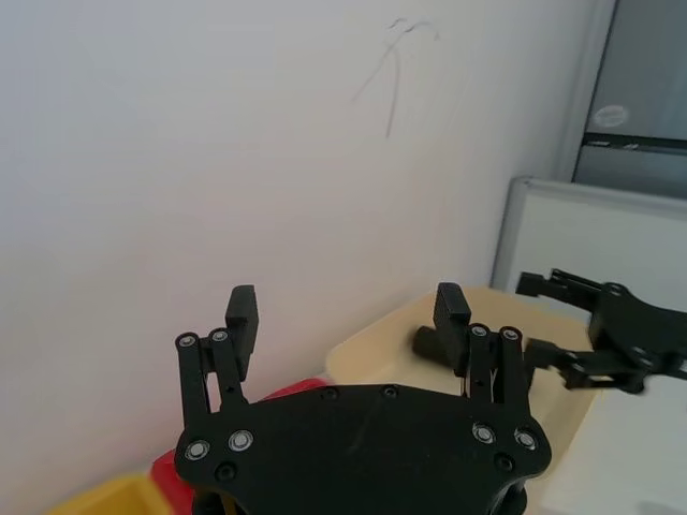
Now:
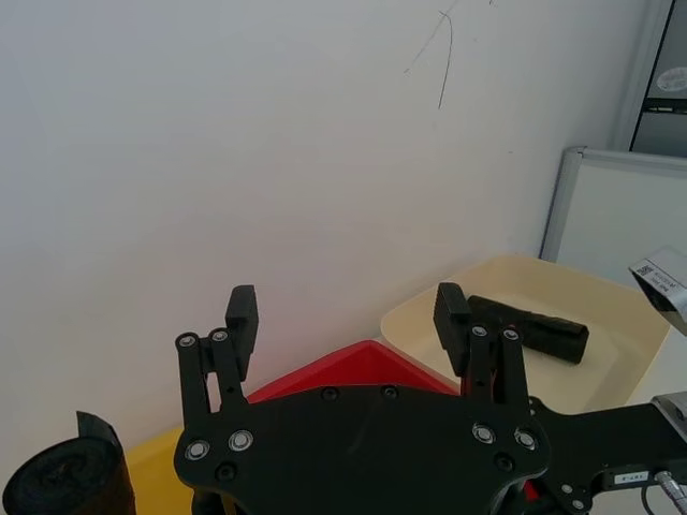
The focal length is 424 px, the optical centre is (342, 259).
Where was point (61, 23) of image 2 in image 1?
out of view
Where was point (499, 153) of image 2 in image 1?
[449, 183]
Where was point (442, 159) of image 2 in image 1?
[391, 188]
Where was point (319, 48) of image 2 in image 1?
[257, 71]
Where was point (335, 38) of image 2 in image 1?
[275, 61]
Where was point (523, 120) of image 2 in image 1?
[471, 151]
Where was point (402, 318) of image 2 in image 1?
[349, 352]
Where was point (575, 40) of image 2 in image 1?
[520, 75]
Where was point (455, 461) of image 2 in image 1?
on the gripper
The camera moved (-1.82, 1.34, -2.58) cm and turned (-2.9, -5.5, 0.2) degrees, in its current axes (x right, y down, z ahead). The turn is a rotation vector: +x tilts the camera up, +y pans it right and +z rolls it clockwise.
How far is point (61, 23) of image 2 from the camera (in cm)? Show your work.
Match in image 1: out of view, so can't triangulate
Estimated depth: about 25.2 cm
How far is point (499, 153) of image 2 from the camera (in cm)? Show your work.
Match in image 1: (449, 183)
Lens distortion: small
With the camera's turn undone = (449, 183) rotated by (2.9, 5.5, -0.2) degrees = (495, 158)
Parallax in y = 158 - 153 = 5 px, too small to triangulate
Estimated depth: about 66.3 cm
